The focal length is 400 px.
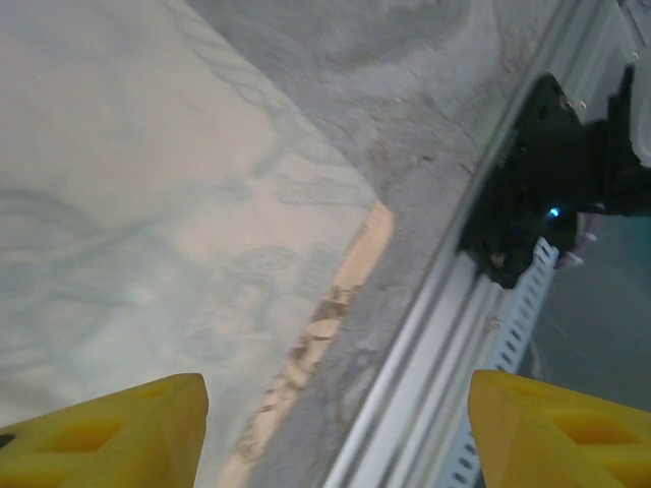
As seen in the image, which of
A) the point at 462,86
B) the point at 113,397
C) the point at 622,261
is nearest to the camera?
the point at 113,397

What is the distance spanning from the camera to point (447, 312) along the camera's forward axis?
28.9cm

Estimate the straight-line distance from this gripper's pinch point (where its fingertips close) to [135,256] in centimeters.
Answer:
12.8

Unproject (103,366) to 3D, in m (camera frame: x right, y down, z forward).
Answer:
(-0.099, 0.053, 0.172)

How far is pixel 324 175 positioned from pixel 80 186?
12.4 cm

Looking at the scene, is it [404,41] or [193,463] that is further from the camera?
[404,41]

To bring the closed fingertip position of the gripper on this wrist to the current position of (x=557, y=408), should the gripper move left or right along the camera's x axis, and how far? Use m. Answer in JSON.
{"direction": "right", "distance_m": 0.039}

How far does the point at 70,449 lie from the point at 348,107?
22.4 cm

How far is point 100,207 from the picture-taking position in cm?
17.3

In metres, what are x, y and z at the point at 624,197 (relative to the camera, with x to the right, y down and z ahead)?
(0.195, -0.031, 0.261)

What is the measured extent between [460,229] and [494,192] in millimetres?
44

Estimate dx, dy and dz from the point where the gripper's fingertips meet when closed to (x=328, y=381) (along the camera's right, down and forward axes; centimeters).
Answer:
(-0.3, 4.5, 14.1)

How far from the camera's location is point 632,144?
24.0 centimetres

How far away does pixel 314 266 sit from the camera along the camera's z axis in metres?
0.231

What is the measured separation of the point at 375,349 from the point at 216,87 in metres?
0.178

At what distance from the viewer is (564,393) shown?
2.96 inches

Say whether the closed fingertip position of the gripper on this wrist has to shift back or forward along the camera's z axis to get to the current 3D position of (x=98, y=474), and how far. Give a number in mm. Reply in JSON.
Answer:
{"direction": "back", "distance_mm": 38}

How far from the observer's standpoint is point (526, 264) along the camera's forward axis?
0.323 metres

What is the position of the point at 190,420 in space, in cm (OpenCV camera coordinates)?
(-3.0, 3.7, 8.4)

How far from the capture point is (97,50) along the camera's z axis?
174 mm

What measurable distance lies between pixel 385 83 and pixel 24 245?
8.60 inches

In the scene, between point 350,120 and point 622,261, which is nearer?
point 350,120

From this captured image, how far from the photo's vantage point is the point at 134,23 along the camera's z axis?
0.183 metres

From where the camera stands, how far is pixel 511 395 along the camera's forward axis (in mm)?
75

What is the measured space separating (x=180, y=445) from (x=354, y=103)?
0.218 m

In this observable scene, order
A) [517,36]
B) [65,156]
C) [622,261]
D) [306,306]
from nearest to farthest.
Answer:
[65,156]
[306,306]
[517,36]
[622,261]

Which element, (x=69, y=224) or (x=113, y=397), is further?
(x=69, y=224)
